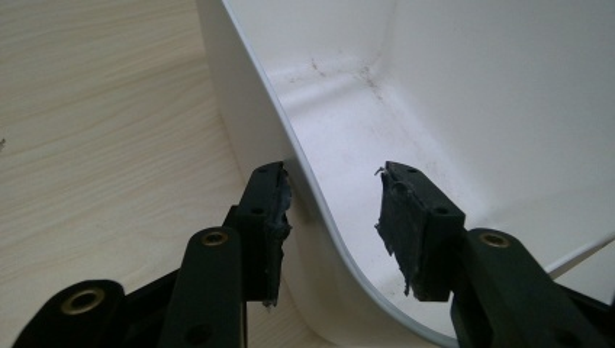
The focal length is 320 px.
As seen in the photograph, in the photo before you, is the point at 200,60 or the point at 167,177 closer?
the point at 167,177

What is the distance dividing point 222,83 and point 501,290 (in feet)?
0.649

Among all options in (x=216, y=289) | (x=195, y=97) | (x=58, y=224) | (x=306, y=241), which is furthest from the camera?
(x=195, y=97)

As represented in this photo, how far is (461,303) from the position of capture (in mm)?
70

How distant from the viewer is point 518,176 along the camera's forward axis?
9.39 inches

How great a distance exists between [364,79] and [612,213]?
0.712 feet

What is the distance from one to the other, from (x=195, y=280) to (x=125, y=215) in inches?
7.92

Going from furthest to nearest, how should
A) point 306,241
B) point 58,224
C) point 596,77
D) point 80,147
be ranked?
point 80,147, point 58,224, point 596,77, point 306,241

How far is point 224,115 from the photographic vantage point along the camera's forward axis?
9.61 inches

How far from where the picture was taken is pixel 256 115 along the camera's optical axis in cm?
14.4

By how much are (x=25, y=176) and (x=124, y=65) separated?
5.28 inches

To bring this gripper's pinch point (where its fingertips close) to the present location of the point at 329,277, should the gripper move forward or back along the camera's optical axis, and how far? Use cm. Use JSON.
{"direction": "back", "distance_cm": 1.9}

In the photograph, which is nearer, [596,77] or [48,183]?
[596,77]

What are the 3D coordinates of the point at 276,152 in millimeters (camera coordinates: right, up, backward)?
(-12, 8, -123)

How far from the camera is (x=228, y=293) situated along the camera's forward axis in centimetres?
5.4

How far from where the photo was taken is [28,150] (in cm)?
24.9

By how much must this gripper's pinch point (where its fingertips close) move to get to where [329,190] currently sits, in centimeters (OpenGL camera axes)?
(0.8, -0.5, -13.5)

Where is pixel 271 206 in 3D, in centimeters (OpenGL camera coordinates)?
(-0.9, -0.8, -8.0)

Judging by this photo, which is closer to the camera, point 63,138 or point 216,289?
point 216,289

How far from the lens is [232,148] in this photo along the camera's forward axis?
0.262 metres

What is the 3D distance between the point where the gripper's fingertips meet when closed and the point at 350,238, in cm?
12.4

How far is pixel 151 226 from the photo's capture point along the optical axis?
22.2 centimetres

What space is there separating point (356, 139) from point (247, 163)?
110 mm

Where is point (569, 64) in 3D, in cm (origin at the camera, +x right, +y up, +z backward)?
(16.9, 7.1, -20.1)

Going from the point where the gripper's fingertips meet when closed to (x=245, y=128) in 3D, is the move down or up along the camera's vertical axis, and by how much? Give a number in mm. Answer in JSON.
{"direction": "up", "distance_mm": 34}

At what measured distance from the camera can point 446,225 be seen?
72 mm

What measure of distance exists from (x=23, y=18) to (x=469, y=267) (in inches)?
18.60
